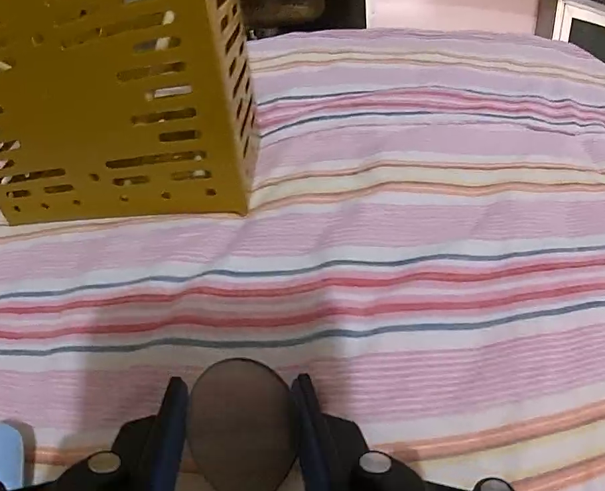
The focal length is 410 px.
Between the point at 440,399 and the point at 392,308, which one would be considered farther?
the point at 392,308

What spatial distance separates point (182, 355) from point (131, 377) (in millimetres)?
20

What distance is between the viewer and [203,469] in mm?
98

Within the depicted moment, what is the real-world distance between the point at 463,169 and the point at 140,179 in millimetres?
162

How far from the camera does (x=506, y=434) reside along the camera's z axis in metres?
0.11

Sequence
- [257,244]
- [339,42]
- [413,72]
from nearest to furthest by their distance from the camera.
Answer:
[257,244], [413,72], [339,42]

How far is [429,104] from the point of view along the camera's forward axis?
0.25 m

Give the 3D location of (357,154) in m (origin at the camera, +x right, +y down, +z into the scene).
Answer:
(0.030, -0.048, 0.213)

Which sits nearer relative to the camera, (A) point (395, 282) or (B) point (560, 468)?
(B) point (560, 468)

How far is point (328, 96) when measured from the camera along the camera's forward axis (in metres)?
0.26

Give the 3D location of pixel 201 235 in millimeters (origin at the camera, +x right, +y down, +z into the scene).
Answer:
(-45, -5, 179)

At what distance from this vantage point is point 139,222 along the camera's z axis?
187 mm

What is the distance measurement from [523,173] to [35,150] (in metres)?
0.25

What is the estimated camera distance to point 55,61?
134 millimetres

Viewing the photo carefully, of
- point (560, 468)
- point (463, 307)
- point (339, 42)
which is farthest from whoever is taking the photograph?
point (339, 42)

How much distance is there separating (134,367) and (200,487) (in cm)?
5.1

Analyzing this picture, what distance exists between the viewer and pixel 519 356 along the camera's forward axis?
0.13m

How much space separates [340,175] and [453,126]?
8.7 cm

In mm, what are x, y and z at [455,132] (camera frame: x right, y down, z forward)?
(92, -68, 226)

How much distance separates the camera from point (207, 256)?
0.17 m

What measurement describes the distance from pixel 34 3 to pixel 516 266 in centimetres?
22.4

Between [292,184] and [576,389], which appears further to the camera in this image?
[292,184]

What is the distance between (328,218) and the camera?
182 millimetres
